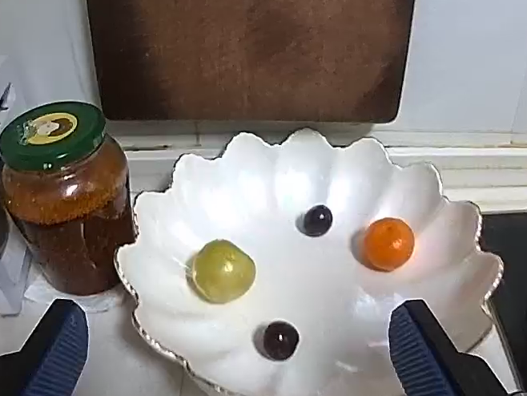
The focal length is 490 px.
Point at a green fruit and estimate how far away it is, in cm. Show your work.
Location: (222, 270)
Endpoints: (198, 251), (242, 295)
Apparent size = sqrt((242 - 198)**2 + (295 - 251)**2) = 62 px
Real size ~ 4.8 cm
Depth = focal length * real size / apparent size = 490 * 4.8 / 62 = 37.9 cm
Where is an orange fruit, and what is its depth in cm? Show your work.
Location: (388, 244)
Endpoints: (387, 217), (387, 272)
Apparent size = 272 - 217 = 55 px
Real size ~ 4.6 cm
Depth = focal length * real size / apparent size = 490 * 4.6 / 55 = 41.0 cm
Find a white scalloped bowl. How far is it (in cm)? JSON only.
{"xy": [420, 194], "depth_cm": 42.3}
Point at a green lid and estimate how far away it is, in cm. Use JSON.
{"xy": [54, 136], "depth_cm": 33.6}
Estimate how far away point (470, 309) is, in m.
0.320
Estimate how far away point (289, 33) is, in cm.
38.8
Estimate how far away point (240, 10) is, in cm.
37.8
